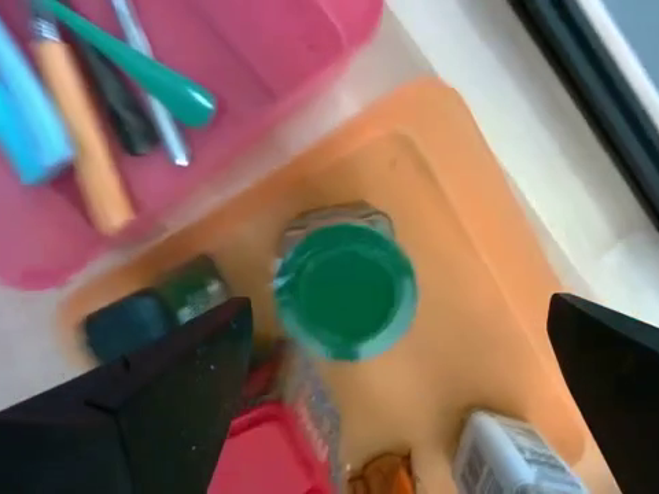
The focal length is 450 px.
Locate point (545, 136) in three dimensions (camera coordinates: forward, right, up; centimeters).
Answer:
(23.9, 12.1, 6.2)

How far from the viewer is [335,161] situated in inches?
9.44

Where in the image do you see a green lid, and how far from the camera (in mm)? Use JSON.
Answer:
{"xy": [343, 291], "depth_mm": 138}

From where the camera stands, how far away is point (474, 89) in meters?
0.236

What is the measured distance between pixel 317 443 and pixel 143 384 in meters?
0.133

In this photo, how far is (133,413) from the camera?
0.064 m

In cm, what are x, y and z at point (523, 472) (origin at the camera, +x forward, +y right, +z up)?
(19.7, 8.9, -10.4)

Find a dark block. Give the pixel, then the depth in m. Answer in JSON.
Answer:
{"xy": [139, 323], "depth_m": 0.166}

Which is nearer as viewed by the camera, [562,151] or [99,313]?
[99,313]

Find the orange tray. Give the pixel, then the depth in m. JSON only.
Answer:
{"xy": [472, 179], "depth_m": 0.241}

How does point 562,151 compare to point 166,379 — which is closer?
point 166,379

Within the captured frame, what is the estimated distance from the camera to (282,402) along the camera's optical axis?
0.179 metres

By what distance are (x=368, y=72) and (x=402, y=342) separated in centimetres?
15.0

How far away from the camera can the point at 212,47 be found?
23.3cm

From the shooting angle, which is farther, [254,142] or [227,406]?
[254,142]

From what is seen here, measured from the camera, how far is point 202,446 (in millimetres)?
83

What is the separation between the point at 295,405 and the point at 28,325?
0.535 ft

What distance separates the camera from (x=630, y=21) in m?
0.223

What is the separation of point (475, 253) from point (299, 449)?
5.53 inches

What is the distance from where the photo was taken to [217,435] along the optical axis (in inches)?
3.53
